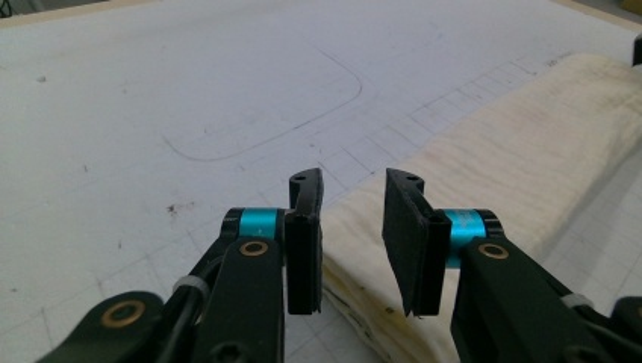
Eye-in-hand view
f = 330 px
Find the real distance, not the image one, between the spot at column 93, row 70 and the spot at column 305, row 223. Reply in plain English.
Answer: Straight-line distance, the spot at column 93, row 70 to the spot at column 305, row 223: 246 mm.
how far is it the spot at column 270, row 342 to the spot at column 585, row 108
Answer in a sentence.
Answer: A string stretched from the spot at column 270, row 342 to the spot at column 585, row 108 would measure 251 mm.
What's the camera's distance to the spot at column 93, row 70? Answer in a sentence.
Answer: The estimated depth of the spot at column 93, row 70 from the camera is 235 mm.
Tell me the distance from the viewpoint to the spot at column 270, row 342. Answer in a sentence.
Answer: Along the camera's viewing axis, the spot at column 270, row 342 is 46 mm out.
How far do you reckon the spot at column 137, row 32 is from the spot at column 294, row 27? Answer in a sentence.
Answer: Measured point to point, the spot at column 137, row 32 and the spot at column 294, row 27 are 134 mm apart.
